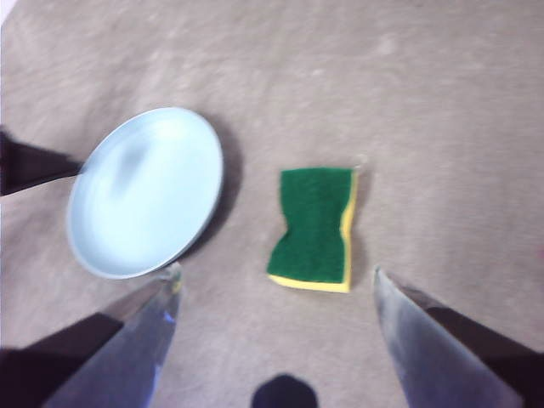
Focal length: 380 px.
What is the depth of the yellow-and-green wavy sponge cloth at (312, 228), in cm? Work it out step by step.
True span ≈ 10.5 cm
Opposite edges: (308, 289), (317, 167)
Span in the image = √((317 − 308)² + (289 − 167)²) = 122 px
Distance from the camera = focal length × true span ÷ span in the image = 380 × 10.5 ÷ 122 = 32.7 cm
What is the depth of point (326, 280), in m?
0.297
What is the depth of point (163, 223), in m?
0.410
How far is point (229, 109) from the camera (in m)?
0.448
